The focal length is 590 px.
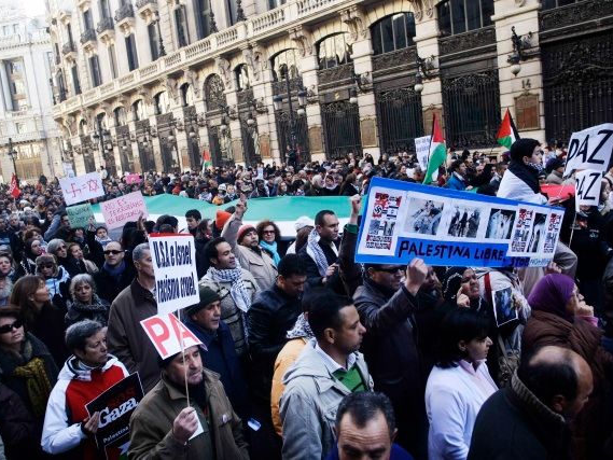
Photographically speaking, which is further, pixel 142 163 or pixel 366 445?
pixel 142 163

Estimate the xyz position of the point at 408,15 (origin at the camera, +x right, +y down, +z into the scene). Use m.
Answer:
(3.33, -6.98, 19.11)

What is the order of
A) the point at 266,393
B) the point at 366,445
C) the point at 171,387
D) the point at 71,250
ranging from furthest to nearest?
the point at 71,250, the point at 266,393, the point at 171,387, the point at 366,445

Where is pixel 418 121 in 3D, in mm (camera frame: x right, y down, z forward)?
(3661, -3556, 19173)

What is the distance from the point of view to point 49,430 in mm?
3230

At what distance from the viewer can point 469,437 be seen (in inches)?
113

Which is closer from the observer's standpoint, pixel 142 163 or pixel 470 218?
pixel 470 218

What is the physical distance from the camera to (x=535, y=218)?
13.8ft

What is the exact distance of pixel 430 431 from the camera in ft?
9.58

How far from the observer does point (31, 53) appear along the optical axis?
77.0m

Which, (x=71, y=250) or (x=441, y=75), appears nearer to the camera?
(x=71, y=250)

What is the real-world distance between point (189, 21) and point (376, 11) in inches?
518

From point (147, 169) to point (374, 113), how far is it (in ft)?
67.5

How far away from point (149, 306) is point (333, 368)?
77.9 inches

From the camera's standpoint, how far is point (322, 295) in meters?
3.00

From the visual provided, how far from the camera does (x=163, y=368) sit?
2.88 meters

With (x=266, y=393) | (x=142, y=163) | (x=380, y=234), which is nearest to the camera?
(x=380, y=234)

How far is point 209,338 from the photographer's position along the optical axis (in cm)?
378

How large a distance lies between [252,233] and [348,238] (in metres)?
1.79

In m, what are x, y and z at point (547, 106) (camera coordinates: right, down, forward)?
(6.44, -3.30, 15.66)

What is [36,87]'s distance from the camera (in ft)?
254

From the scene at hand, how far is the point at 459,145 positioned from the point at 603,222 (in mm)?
11846

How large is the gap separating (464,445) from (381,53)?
62.0ft
